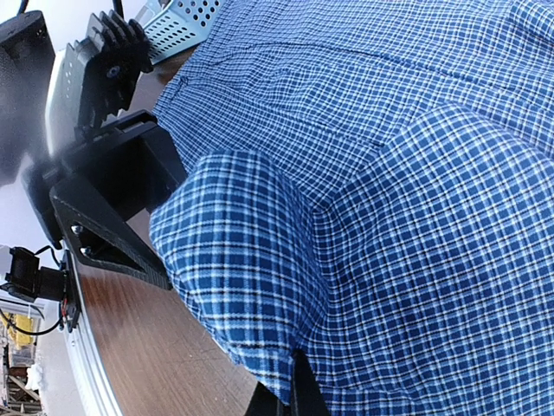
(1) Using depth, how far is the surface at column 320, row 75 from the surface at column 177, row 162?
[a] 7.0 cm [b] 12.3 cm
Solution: [b]
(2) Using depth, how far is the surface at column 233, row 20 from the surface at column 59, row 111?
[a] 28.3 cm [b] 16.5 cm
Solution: [a]
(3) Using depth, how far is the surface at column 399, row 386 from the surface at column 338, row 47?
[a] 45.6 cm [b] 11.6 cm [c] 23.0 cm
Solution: [c]
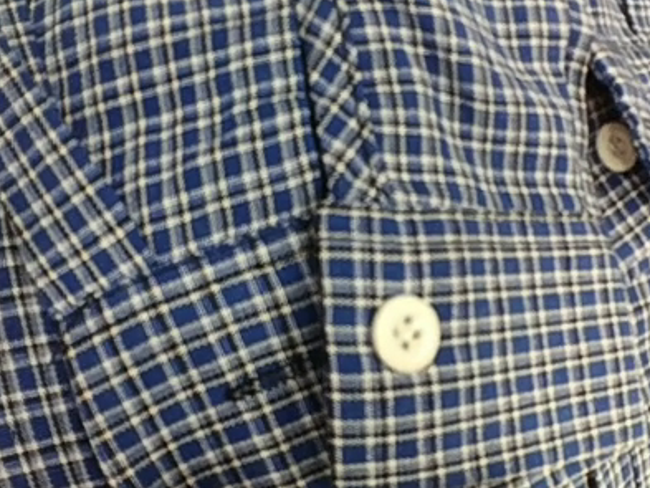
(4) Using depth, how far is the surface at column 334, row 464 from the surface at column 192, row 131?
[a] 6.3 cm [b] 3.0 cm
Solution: [a]
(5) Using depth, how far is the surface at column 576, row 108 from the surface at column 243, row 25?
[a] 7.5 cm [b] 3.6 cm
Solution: [a]
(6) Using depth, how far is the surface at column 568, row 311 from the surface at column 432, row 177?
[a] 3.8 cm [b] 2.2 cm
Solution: [a]
